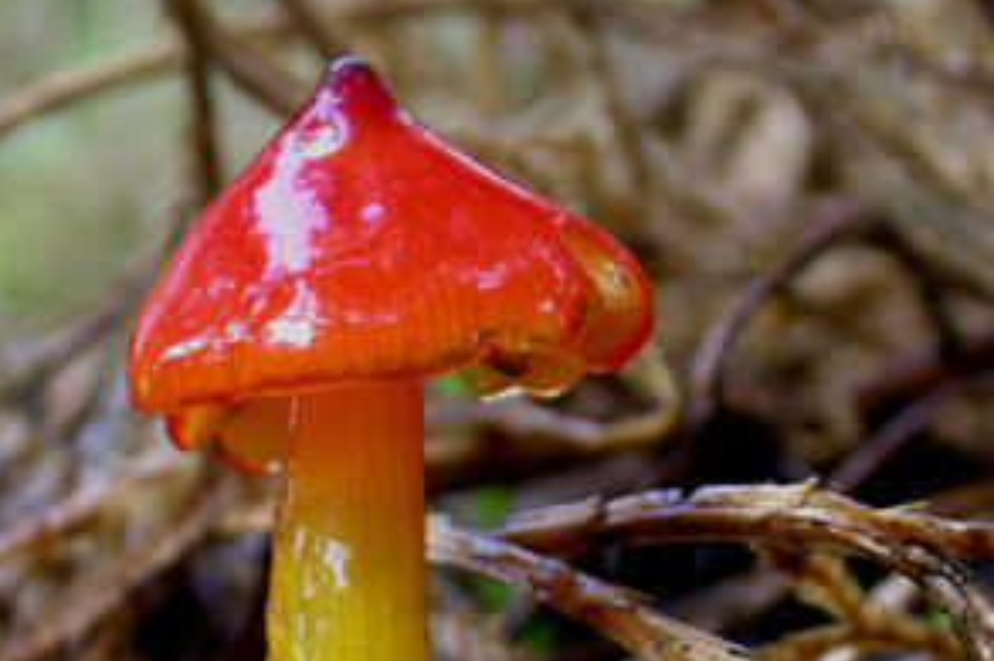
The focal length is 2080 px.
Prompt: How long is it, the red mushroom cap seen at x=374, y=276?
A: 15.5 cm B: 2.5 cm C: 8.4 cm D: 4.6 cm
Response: B

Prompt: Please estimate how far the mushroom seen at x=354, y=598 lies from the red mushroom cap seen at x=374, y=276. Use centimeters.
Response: 2.0 cm

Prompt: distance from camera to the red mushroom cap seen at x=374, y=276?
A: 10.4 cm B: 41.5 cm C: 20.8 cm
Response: A

